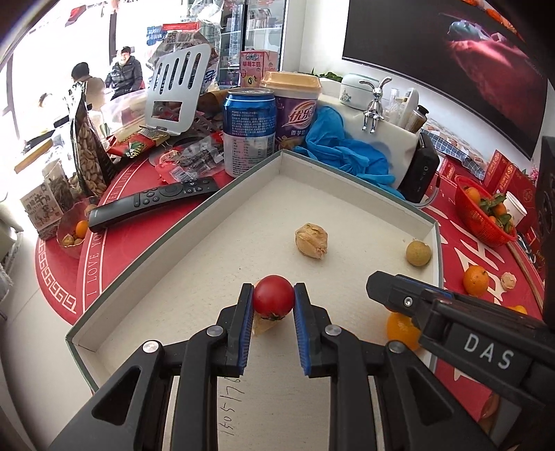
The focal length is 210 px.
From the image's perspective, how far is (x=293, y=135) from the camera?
10.12 inches

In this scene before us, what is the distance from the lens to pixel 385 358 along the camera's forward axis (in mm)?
62

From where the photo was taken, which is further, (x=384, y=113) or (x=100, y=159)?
(x=100, y=159)

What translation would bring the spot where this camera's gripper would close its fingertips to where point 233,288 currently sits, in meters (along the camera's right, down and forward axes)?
(-0.029, 0.004, 0.024)

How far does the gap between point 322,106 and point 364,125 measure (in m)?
0.06

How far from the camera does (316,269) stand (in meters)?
0.17

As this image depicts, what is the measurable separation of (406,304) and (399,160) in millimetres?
223

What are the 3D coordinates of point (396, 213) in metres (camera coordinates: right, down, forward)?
(0.142, -0.027, 0.212)

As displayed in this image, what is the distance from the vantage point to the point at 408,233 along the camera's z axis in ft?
0.70

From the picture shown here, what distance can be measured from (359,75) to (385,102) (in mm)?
51

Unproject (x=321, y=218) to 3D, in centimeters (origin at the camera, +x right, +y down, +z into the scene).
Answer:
(5.1, -2.0, 21.6)

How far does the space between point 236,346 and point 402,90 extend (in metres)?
1.96

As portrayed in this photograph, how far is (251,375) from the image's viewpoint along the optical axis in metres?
0.11

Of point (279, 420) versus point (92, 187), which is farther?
point (92, 187)

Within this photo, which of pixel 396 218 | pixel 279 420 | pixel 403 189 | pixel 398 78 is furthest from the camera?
pixel 398 78

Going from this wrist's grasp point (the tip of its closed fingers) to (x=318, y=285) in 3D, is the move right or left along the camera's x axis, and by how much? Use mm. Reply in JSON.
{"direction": "right", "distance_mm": 37}

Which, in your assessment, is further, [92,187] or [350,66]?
[350,66]

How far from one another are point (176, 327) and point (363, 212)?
0.719 feet

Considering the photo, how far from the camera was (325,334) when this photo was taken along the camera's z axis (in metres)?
0.08

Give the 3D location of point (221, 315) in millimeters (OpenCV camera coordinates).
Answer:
(-24, 37, 93)

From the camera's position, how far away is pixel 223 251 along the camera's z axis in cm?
17.7

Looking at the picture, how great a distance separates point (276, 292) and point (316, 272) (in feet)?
0.24

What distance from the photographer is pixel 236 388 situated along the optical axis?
4.14 inches

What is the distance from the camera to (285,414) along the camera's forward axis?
9.6cm

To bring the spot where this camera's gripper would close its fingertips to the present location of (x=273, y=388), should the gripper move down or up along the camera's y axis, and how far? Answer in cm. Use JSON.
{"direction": "down", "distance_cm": 5.8}

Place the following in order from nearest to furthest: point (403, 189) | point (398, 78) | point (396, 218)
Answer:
point (396, 218) → point (403, 189) → point (398, 78)

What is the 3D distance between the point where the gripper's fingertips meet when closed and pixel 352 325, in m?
0.07
